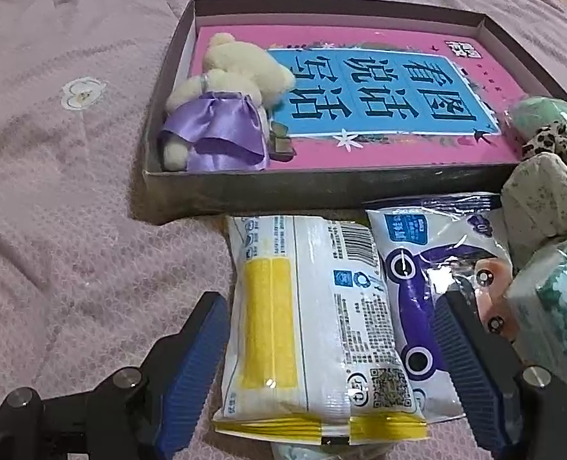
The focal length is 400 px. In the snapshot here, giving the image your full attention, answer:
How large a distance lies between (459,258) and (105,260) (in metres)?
0.169

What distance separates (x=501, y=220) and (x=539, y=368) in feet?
0.433

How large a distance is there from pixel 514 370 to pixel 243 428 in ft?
0.306

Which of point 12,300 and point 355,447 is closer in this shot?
point 355,447

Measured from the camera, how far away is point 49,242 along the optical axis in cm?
17.3

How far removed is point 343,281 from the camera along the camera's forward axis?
6.32 inches

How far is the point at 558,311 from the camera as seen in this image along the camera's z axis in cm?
12.8

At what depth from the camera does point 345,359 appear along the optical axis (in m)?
0.135

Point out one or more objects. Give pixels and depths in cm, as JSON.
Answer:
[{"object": "blue-printed pack", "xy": [423, 293], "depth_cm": 16.7}, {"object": "purple dress", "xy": [224, 112], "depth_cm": 19.8}, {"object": "green pack", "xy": [565, 319], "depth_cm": 12.7}, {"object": "shallow dark box", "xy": [340, 189], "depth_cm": 19.0}, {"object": "yellow-and-white tissue pack", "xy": [301, 319], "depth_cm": 14.6}, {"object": "lilac bedspread", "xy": [18, 144], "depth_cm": 22.2}]

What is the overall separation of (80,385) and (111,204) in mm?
96

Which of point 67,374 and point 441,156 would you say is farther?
point 441,156

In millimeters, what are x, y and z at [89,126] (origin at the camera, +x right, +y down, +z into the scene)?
(-132, -66, 236)

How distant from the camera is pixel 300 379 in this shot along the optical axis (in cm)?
12.9

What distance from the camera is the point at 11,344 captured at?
15.3 cm

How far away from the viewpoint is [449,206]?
19.3 centimetres

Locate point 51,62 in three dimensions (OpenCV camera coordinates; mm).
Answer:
(-198, -131, 266)

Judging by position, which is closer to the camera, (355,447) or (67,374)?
(355,447)

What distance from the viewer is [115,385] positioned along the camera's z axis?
0.249ft
